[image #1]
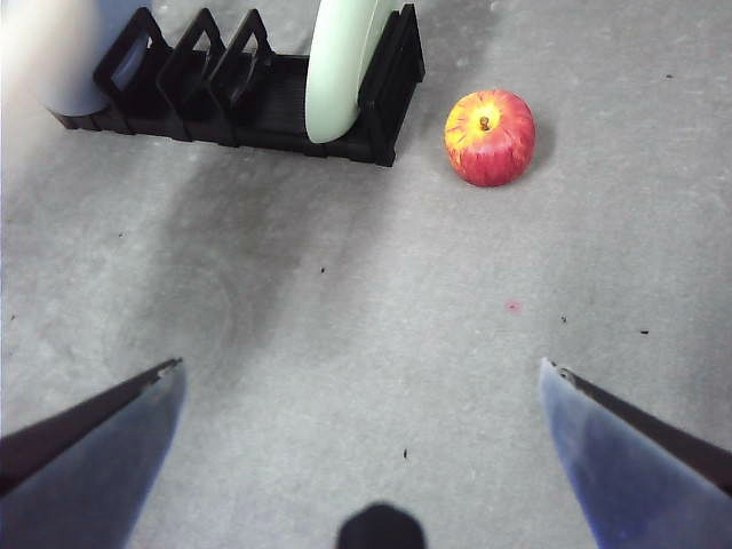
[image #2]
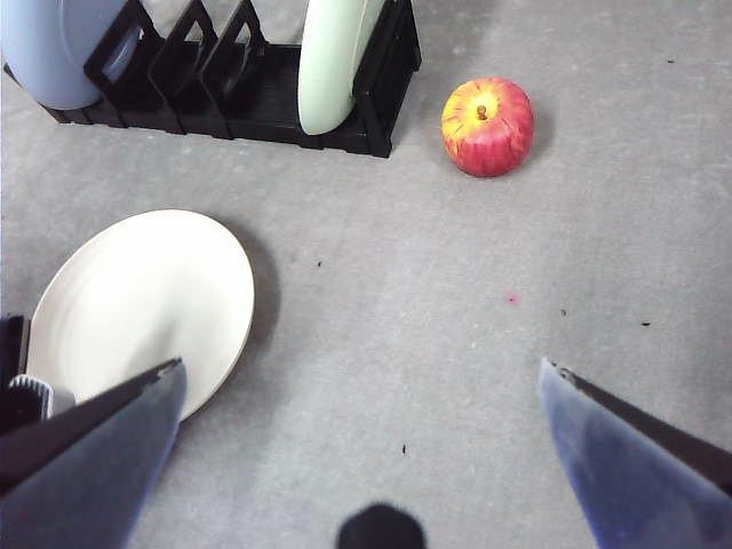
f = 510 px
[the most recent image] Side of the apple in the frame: right.
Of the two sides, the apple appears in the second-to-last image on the right.
